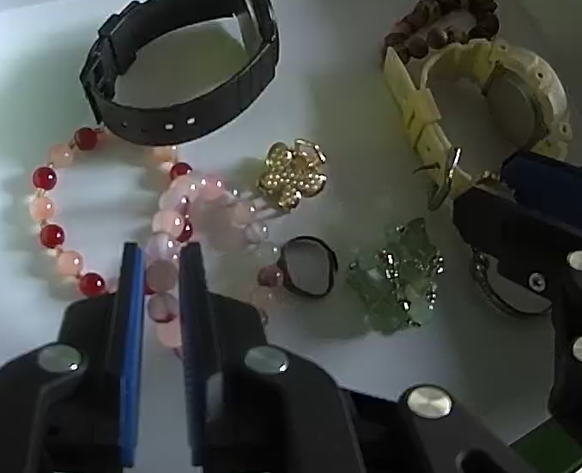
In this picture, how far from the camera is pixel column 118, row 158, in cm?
about 17.0cm
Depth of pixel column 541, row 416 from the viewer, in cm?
about 18.4cm
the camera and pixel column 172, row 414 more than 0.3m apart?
no
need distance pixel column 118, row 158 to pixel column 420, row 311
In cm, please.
about 11.7cm
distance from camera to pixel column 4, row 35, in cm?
about 17.1cm
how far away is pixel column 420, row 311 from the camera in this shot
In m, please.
about 0.181m
